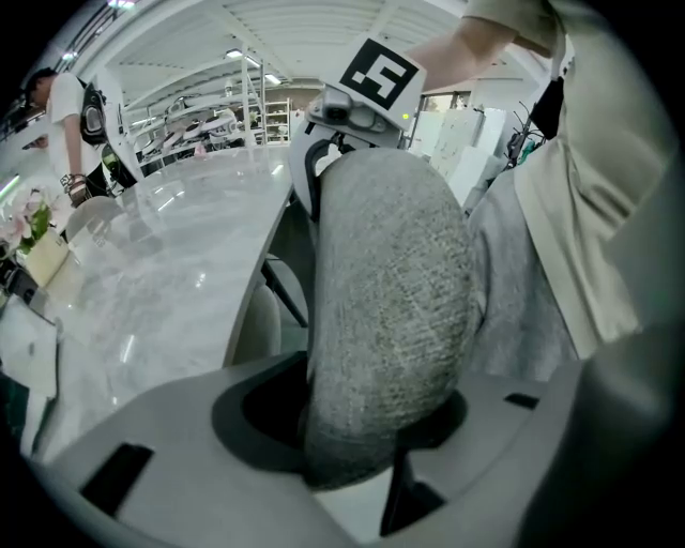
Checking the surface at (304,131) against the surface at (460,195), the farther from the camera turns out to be the surface at (460,195).
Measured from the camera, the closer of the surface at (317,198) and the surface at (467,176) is the surface at (317,198).
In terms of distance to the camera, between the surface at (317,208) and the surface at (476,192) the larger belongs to the surface at (476,192).
